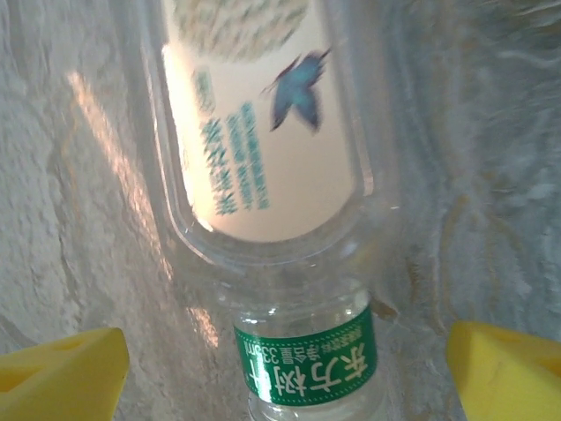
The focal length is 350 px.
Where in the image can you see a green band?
[305, 360]

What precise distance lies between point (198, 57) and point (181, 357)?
113mm

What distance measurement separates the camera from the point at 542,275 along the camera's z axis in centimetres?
12.4

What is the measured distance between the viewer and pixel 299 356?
8.2cm

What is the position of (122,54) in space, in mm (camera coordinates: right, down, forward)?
(-55, -54, 119)

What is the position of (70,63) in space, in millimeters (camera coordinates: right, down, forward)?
(-74, -52, 120)

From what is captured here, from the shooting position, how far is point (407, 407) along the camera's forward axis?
5.21 inches

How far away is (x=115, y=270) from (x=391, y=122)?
0.114m

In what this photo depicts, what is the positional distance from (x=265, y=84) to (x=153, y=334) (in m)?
0.110

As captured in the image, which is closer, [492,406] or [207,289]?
[492,406]

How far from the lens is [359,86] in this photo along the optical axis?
117 mm

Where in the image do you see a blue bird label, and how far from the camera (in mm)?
(265,131), 64 mm

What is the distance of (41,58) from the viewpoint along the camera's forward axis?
0.120 metres

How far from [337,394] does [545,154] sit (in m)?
0.107

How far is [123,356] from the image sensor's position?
0.093 meters

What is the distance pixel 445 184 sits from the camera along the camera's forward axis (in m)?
0.121

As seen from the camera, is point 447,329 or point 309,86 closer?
point 309,86

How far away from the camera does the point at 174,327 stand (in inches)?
5.19
